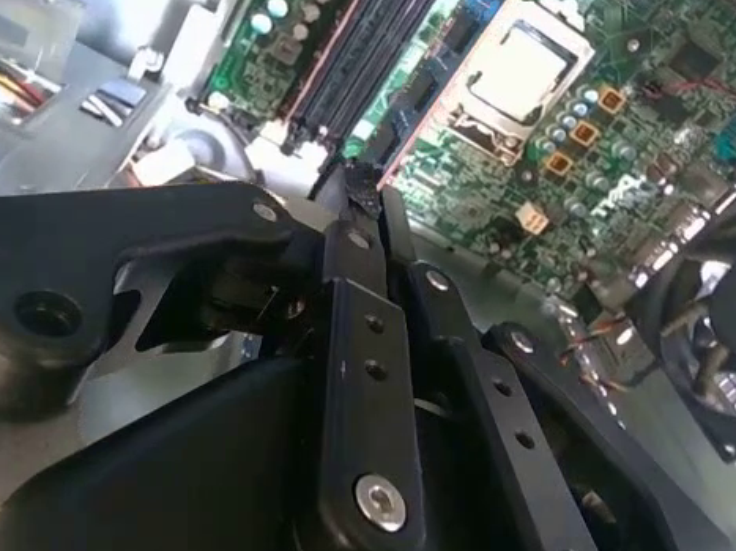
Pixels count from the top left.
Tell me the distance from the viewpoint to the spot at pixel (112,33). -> roughly 27.7 cm
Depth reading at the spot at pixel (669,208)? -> roughly 32.9 cm
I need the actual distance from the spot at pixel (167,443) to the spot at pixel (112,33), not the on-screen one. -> roughly 26.6 cm
